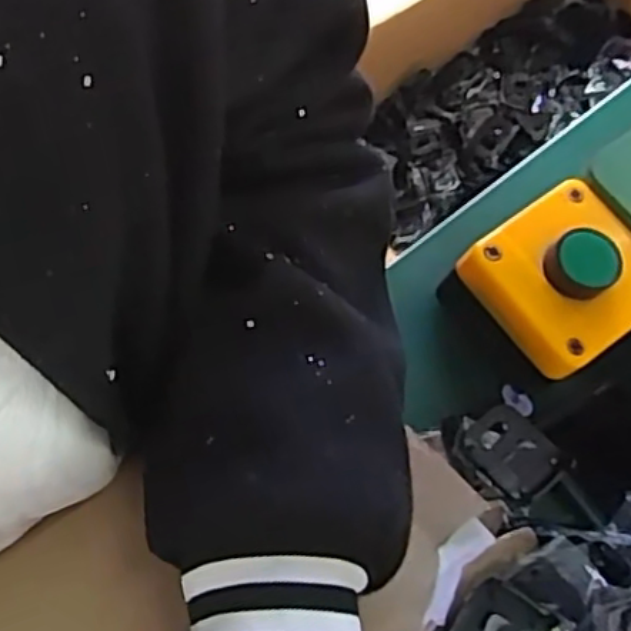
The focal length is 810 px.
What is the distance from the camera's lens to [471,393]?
406 mm

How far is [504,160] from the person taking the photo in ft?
2.685

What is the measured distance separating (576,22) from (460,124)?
0.169 metres

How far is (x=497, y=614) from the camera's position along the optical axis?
333 mm

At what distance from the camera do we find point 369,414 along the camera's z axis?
293 mm

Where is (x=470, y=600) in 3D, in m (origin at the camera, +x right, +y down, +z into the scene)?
(0.059, 0.113, 0.334)

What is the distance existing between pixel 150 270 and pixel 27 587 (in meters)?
0.158

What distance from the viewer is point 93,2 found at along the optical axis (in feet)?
0.619

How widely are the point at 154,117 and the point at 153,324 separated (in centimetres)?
8.5

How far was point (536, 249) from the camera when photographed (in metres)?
0.371

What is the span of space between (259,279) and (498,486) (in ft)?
0.494

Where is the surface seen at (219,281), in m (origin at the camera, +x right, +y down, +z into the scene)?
(-0.038, -0.013, 0.307)

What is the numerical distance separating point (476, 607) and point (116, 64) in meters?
0.250

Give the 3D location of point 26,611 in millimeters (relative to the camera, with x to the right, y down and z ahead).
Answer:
(-121, 124, 321)

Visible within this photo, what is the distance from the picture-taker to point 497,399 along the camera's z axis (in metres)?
0.403

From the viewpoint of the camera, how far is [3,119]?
176 mm

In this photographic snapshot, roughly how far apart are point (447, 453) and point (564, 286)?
0.089 m

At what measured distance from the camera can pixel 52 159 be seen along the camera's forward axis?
194mm
